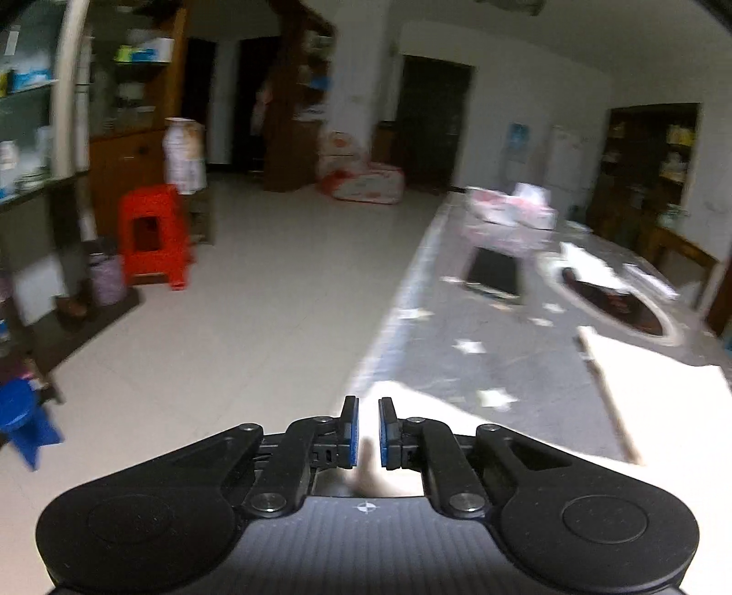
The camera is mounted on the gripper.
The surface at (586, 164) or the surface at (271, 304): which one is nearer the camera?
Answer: the surface at (271, 304)
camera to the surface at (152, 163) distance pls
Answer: roughly 1.49 meters
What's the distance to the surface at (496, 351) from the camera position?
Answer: roughly 0.29 meters
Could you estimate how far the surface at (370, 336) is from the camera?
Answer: roughly 1.47 meters
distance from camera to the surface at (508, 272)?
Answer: roughly 0.44 meters
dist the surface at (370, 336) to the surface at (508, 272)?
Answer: roughly 1.06 meters
